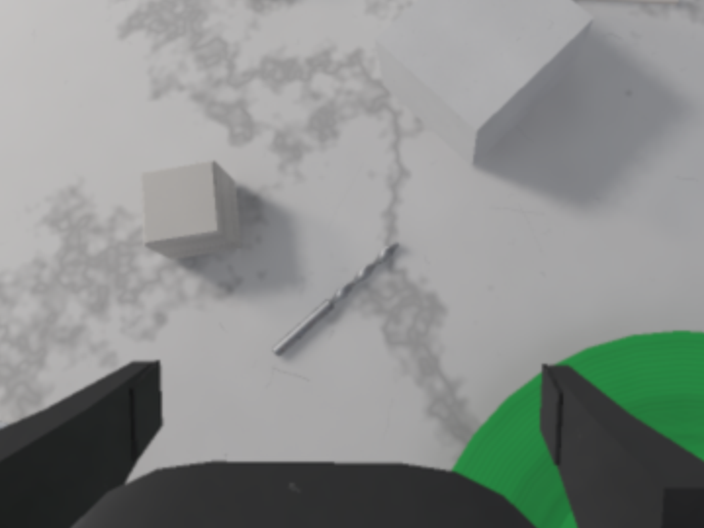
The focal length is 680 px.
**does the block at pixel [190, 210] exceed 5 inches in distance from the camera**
yes

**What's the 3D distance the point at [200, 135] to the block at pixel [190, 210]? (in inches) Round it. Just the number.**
2

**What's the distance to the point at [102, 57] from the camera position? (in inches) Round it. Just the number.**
13

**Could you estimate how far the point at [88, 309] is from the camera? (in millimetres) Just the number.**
298

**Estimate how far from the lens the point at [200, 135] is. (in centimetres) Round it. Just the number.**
31

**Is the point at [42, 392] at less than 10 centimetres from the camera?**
no

